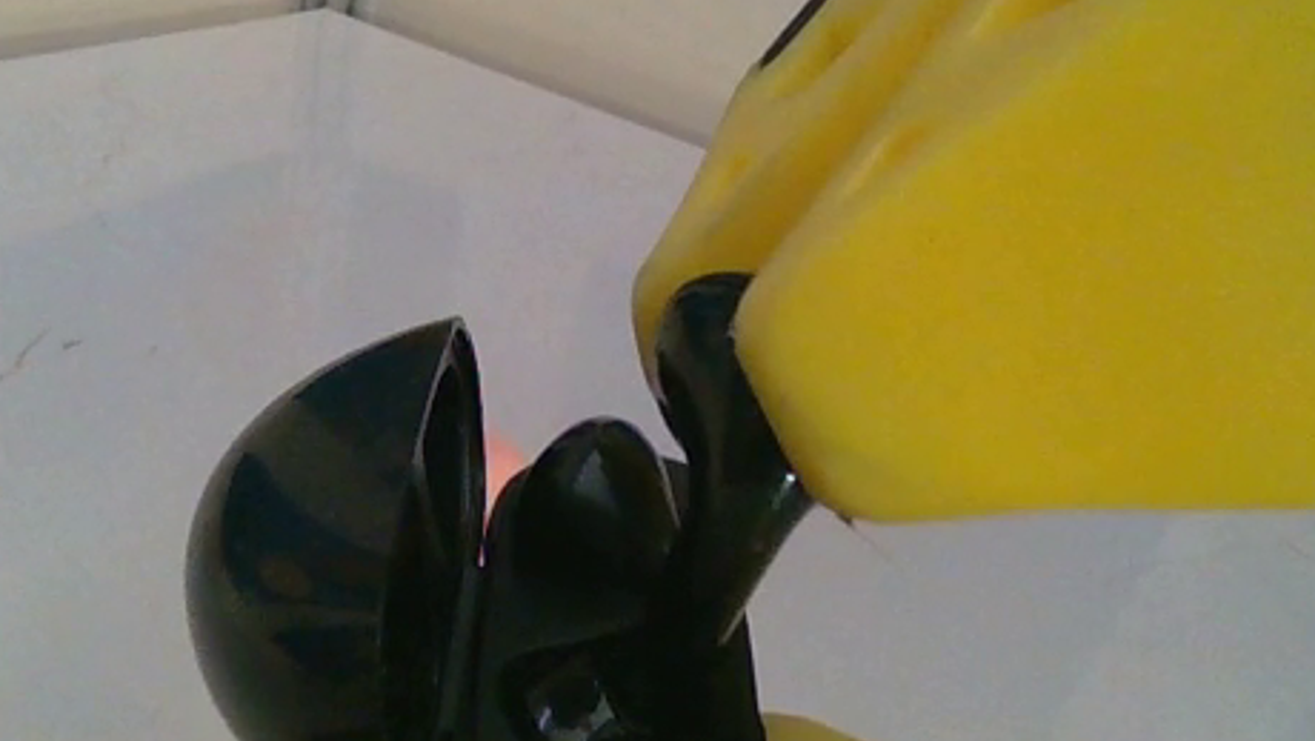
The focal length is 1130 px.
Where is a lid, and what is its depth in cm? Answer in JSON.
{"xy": [341, 516], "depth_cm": 6.7}
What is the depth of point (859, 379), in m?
0.062
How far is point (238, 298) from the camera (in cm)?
40.8
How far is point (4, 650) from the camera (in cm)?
25.3
